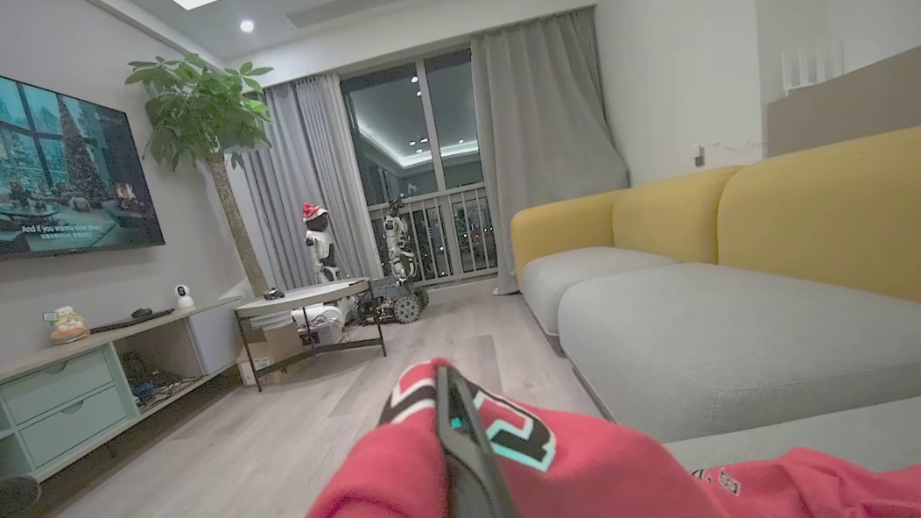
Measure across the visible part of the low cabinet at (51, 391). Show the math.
Physical size ≈ 40.2 cm
Edges: (37, 353), (77, 459)
Size in pixels = √((77 − 37)² + (459 − 353)²) = 113 px
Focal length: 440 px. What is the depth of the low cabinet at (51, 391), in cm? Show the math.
Distance from the camera = focal length × physical size / size in pixels = 440 × 40.2 / 113 = 156.5 cm
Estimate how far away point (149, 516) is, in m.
1.33
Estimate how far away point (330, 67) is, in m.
3.62
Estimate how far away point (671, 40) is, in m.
2.29
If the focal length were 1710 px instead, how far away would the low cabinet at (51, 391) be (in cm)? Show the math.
Distance from the camera = focal length × physical size / size in pixels = 1710 × 40.2 / 113 = 608.3 cm
